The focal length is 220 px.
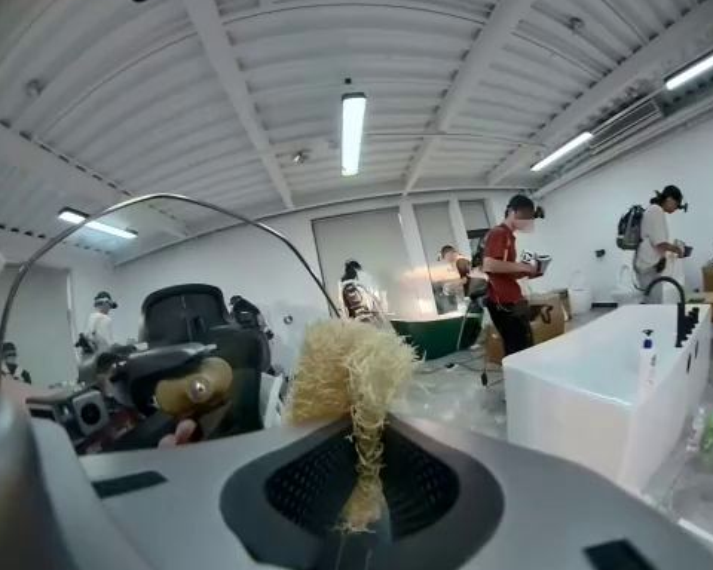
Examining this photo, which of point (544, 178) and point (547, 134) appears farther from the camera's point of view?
point (544, 178)

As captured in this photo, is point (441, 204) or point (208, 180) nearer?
point (208, 180)

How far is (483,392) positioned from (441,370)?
2.564ft

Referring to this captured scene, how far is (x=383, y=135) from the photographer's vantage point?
238.7 centimetres

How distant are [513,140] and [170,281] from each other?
565.2 cm

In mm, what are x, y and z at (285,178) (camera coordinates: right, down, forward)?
(-970, -1451, 2897)

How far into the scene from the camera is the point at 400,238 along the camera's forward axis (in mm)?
3774

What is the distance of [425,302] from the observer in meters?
3.62

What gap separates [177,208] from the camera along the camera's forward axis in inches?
107.97

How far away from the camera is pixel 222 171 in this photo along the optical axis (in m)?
2.37

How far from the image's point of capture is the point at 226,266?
3430 mm

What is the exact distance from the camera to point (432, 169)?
3.27 metres

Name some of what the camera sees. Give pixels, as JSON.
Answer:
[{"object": "scrubber", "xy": [348, 373]}]

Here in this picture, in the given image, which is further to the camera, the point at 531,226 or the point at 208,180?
the point at 208,180

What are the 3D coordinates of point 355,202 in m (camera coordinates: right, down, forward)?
(-0.023, -1.398, 3.716)

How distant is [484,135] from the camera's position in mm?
2336

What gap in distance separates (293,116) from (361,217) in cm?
206.3

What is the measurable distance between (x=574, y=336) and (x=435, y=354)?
2.02m
